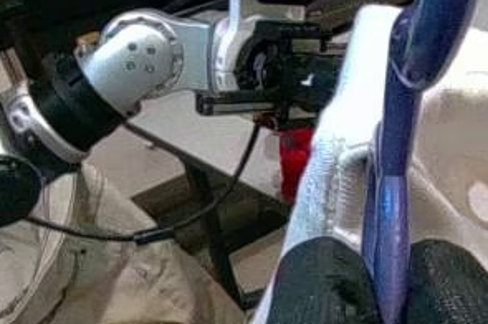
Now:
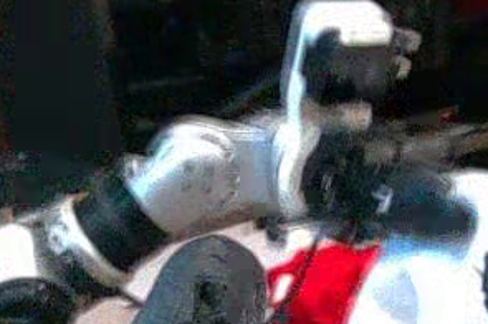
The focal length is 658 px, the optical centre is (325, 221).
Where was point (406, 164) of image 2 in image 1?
moved
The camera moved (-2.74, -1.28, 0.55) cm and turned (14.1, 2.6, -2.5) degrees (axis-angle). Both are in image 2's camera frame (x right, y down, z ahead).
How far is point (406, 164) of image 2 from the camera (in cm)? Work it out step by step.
Same point in image 1: it moved, so can't triangulate
Depth ≈ 35.8 cm
